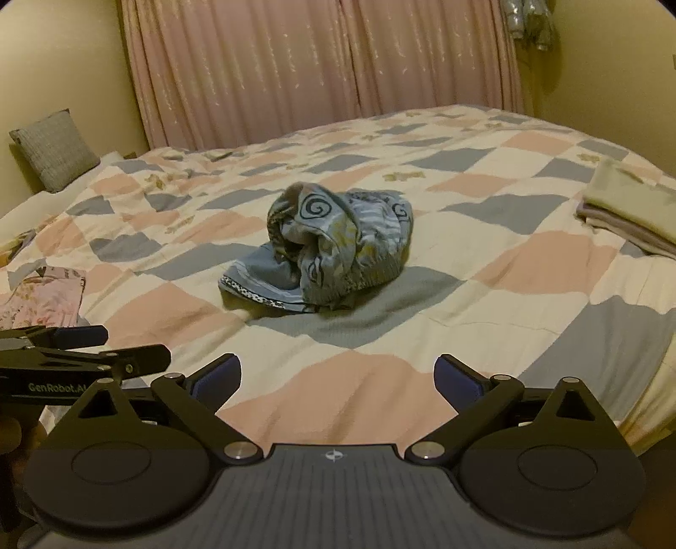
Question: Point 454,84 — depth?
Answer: around 1.748 meters

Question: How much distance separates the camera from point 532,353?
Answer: around 0.201 meters

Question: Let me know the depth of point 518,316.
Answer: around 0.239 meters

